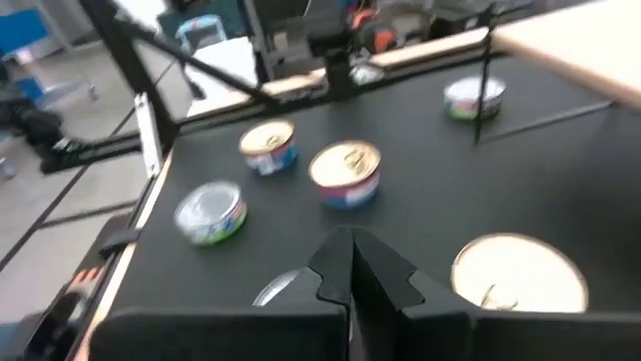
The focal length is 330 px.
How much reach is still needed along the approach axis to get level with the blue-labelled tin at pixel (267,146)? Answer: 36 centimeters
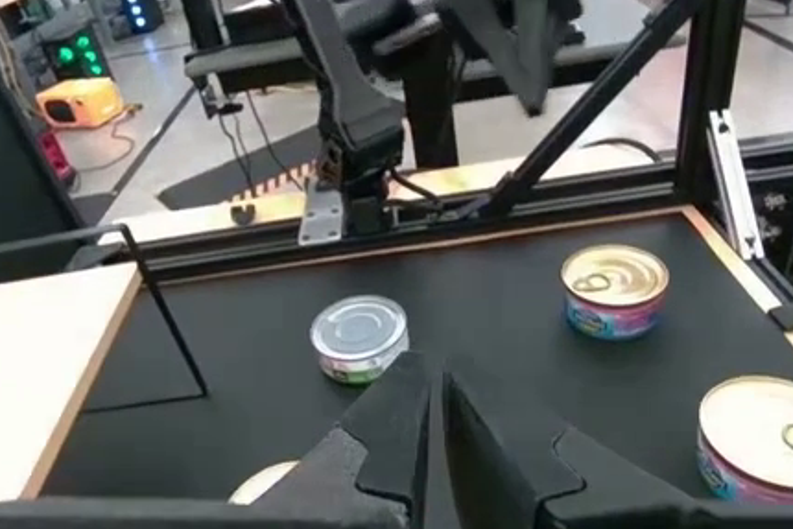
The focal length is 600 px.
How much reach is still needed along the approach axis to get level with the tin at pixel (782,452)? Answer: 21 centimeters
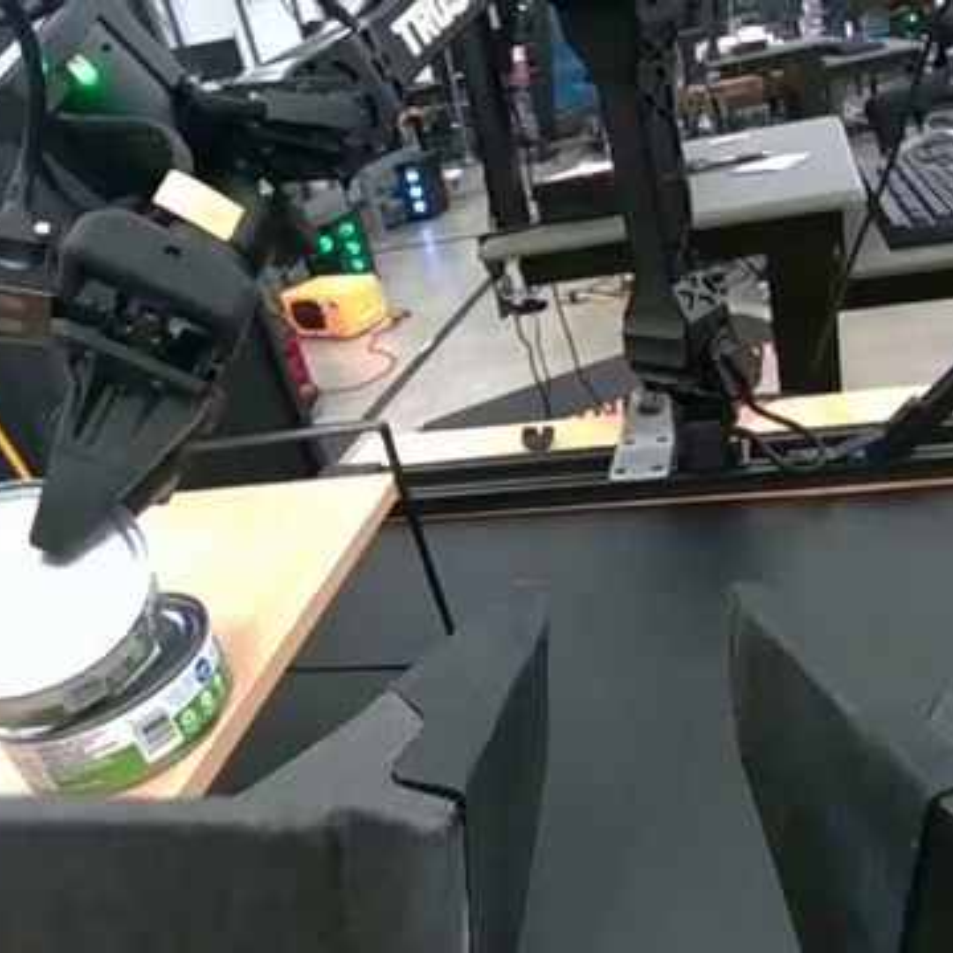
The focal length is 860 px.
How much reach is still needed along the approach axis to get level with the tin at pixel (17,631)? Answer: 16 centimeters
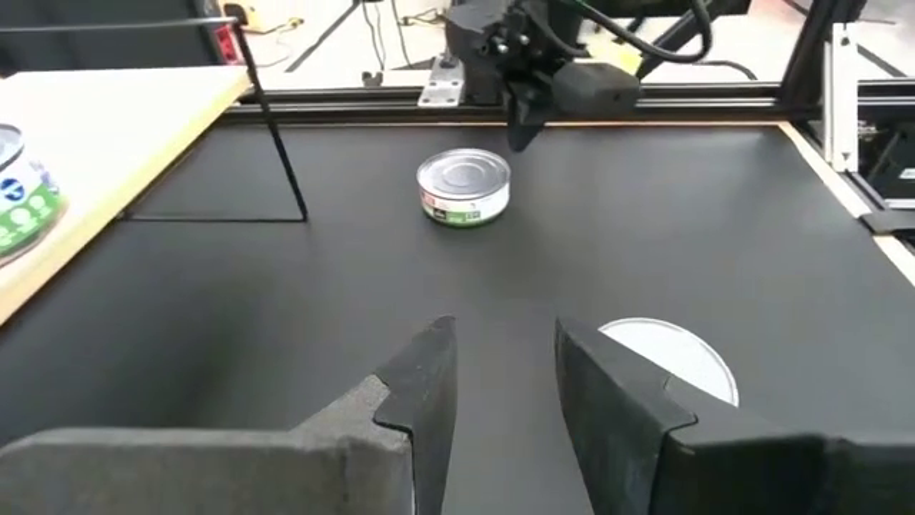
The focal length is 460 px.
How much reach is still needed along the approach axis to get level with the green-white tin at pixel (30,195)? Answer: 9 centimeters
